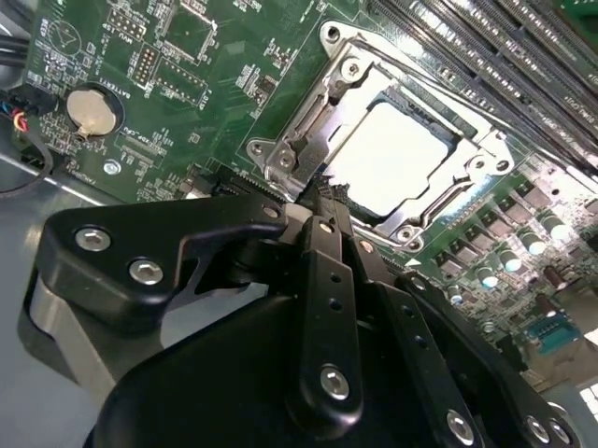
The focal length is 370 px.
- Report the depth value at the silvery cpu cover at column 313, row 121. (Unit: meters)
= 0.151
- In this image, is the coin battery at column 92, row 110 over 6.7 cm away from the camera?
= yes
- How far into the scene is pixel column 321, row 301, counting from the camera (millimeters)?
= 81
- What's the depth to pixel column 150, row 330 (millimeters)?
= 71
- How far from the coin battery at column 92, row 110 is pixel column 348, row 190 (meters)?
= 0.113
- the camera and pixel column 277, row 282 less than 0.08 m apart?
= no
